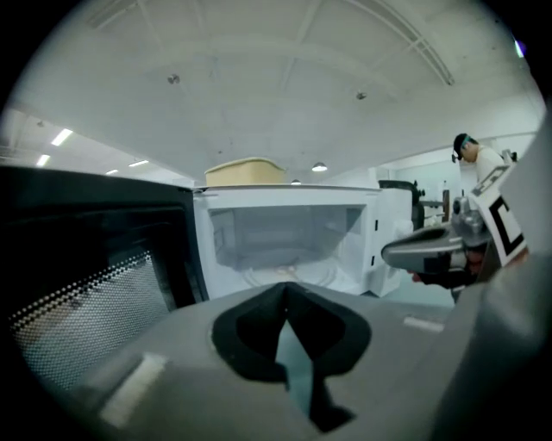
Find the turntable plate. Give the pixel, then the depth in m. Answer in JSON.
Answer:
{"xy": [329, 270], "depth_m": 0.314}

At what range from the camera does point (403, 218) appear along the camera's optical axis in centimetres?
21.1

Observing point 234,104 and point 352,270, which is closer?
point 352,270

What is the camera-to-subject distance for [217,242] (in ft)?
1.025

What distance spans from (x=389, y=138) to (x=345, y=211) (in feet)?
13.634

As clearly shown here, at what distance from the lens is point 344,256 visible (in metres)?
0.307

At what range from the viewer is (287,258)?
1.322 ft

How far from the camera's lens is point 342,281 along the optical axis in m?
0.270

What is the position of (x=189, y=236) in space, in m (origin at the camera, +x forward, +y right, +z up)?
(0.138, -0.114, -0.022)

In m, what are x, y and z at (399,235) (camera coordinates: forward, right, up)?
(0.210, 0.240, -0.035)

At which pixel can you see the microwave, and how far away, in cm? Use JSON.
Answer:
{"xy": [379, 242], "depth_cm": 23.6}

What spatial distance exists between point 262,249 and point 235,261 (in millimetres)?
118

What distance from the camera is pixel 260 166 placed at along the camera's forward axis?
20.3 cm

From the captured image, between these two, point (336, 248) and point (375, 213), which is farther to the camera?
point (336, 248)

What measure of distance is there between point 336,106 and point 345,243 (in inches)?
155.17

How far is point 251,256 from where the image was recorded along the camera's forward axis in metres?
0.430

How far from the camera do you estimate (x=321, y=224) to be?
0.419m

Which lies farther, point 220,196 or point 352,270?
point 352,270

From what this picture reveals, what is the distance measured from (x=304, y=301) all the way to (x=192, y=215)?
0.159 metres
